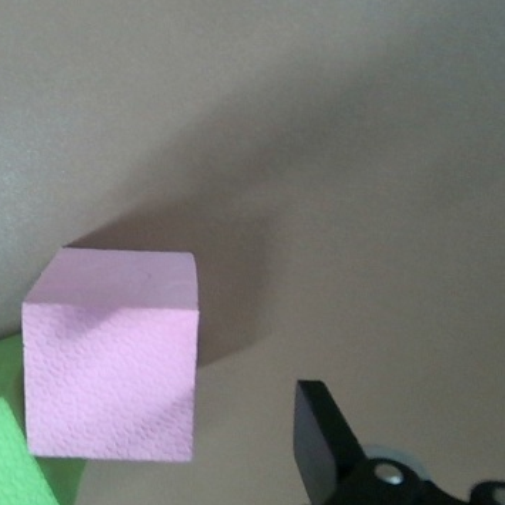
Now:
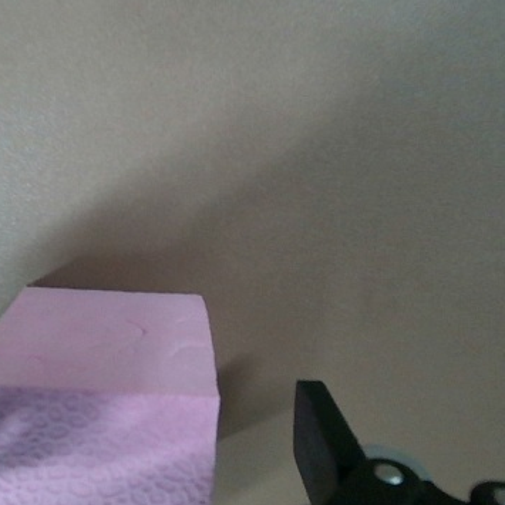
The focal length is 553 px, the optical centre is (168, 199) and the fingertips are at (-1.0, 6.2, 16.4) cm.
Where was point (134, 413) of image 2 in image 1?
[140, 324]
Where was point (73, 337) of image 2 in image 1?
[99, 279]
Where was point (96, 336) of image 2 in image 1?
[115, 278]
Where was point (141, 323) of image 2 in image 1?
[147, 270]
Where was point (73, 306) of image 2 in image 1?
[98, 260]
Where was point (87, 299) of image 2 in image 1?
[108, 255]
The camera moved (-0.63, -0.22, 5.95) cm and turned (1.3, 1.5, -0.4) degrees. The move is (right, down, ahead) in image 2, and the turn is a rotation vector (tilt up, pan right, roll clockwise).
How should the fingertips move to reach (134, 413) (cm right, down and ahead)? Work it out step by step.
Match in image 1: (140, 324)
Lens distortion: small
With the camera's turn undone = (140, 324) rotated by (-1.3, -1.5, 0.4) degrees = (124, 337)
Disparity in y = 337 − 413 = -76 px
Pixels from centre = 337 − 199 = 138 px
Depth = (focal length × move down − pixels from centre × move ahead) ÷ disparity = (553 × (-0.22) − 138 × 5.95) ÷ (-76) = (-121.66 − 821.1) ÷ (-76) = -942.76 ÷ (-76) = 12.4 cm
Right of the camera = (x − centre x) × depth ÷ focal length = (134 − 168) × 12.4 ÷ 553 = -0.8 cm
Down from the camera = (y − centre y) × depth ÷ focal length = (413 − 199) × 12.4 ÷ 553 = 4.8 cm
Offset = (right, down, depth) − fingertips = (-0.8, 4.8, 12.4) − (-1.0, 6.2, 16.4) = (0.2, -1.4, -4.0) cm
Between the fingers? maybe
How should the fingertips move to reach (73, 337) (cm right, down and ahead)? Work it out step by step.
Match in image 1: (99, 279)
Lens distortion: small
With the camera's turn undone = (99, 279) rotated by (-1.3, -1.5, 0.4) degrees = (83, 292)
Disparity in y = 292 − 337 = -45 px
Pixels from centre = 292 − 199 = 93 px
Depth = (focal length × move down − pixels from centre × move ahead) ÷ disparity = (553 × (-0.22) − 93 × 5.95) ÷ (-45) = (-121.66 − 553.35) ÷ (-45) = -675.01 ÷ (-45) = 15.0 cm
Right of the camera = (x − centre x) × depth ÷ focal length = (73 − 168) × 15.0 ÷ 553 = -2.6 cm
Down from the camera = (y − centre y) × depth ÷ focal length = (337 − 199) × 15.0 ÷ 553 = 3.7 cm
Offset = (right, down, depth) − fingertips = (-2.6, 3.7, 15.0) − (-1.0, 6.2, 16.4) = (-1.6, -2.5, -1.4) cm
Between the fingers? no
